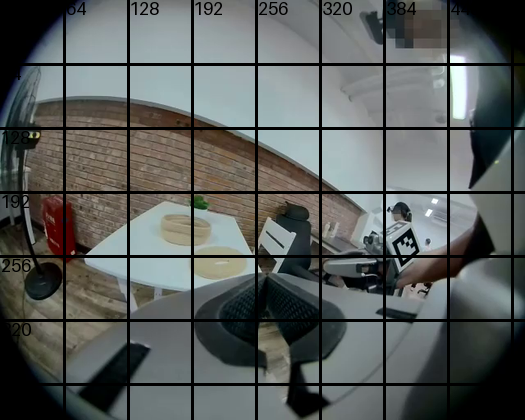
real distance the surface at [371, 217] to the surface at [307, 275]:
247.6 cm
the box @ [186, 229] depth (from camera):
44.3 cm
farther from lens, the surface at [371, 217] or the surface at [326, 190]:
the surface at [371, 217]
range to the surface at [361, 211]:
226.6 cm
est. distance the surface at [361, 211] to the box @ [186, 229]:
299.5 cm
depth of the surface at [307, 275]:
71.7 cm
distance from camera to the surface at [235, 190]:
109.1 cm
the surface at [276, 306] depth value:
8.3 cm
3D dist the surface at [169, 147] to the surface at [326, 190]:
180.5 cm
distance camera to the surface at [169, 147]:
76.6 cm
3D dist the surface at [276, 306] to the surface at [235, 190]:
107.6 cm
